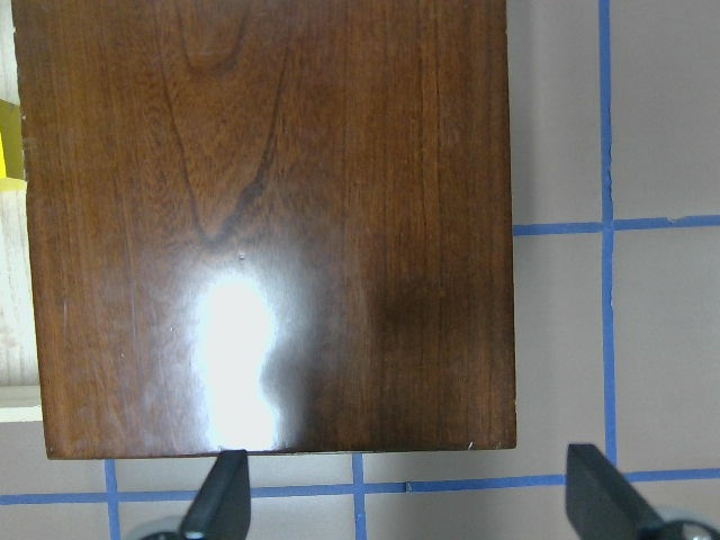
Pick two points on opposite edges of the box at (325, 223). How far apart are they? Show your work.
True span ~ 26.2 cm
Edge pixels: (28, 230), (511, 219)
Span in the image = sqrt((511 - 28)**2 + (230 - 219)**2) = 483 px
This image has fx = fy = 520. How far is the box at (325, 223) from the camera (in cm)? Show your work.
Distance = focal length * true span / span in the image = 520 * 26.2 / 483 = 28.2 cm
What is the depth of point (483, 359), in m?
0.281
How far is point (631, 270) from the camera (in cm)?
49.0
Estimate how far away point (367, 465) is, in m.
0.506
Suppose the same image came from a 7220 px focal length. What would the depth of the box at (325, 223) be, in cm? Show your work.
Distance = focal length * true span / span in the image = 7220 * 26.2 / 483 = 391.6 cm
